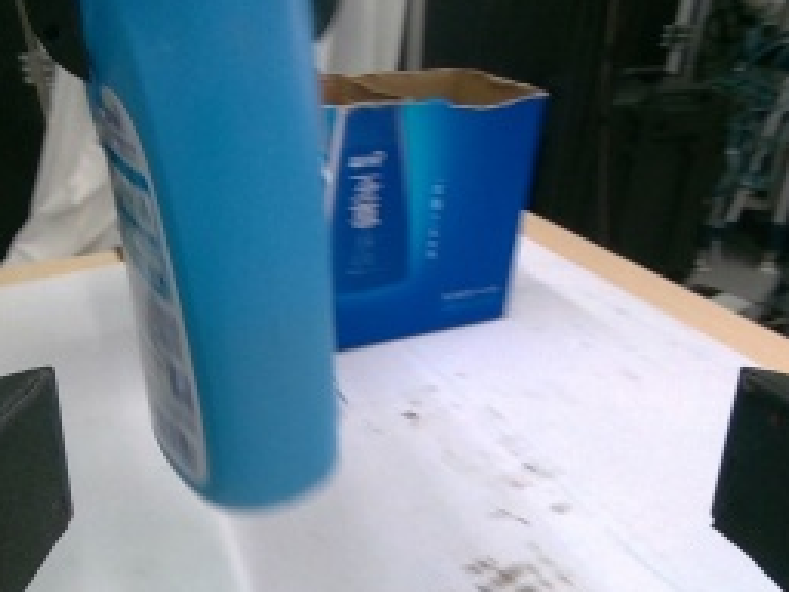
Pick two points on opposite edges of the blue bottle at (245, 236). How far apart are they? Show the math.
True size ≈ 4.6 cm
Edge pixels: (127, 247), (323, 230)
Size in pixels = √((323 - 127)² + (247 - 230)²) = 197 px
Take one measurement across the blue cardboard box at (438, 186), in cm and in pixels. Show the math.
True size ≈ 18.7 cm
Edge pixels: (433, 73), (445, 326)
Size in pixels = √((445 - 433)² + (326 - 73)²) = 253 px
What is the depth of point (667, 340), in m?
0.48
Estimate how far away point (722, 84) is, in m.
2.11
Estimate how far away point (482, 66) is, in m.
1.64
